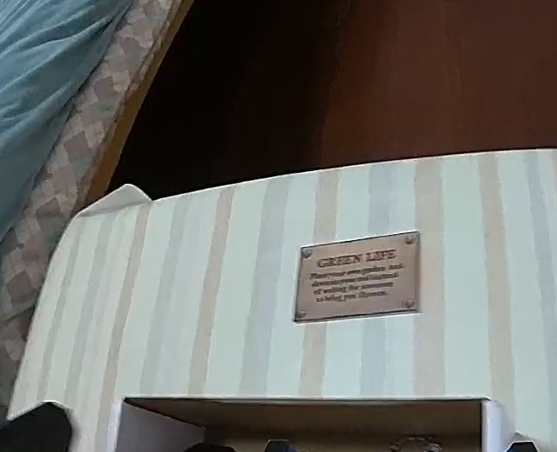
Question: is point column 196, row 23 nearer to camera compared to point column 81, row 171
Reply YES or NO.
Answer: NO

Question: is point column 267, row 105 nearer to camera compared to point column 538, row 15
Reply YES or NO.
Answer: NO

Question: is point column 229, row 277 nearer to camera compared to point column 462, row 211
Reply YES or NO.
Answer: NO

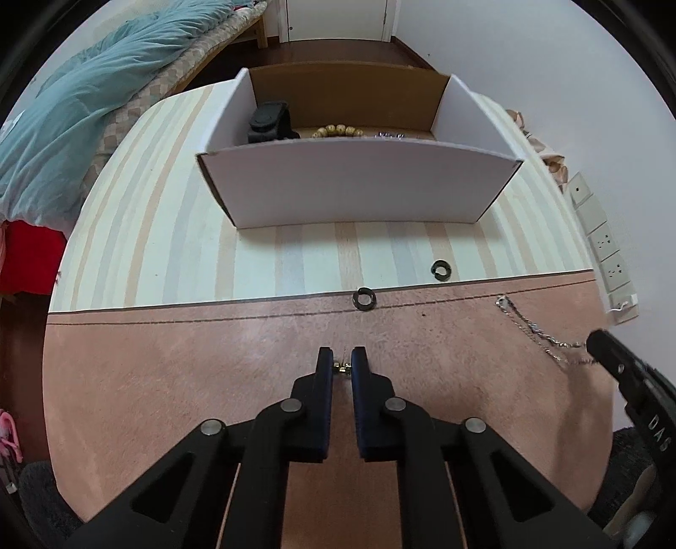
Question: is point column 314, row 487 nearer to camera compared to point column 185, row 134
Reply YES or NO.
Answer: YES

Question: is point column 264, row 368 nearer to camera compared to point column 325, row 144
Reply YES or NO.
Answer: NO

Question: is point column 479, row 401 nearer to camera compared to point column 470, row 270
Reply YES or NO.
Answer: YES

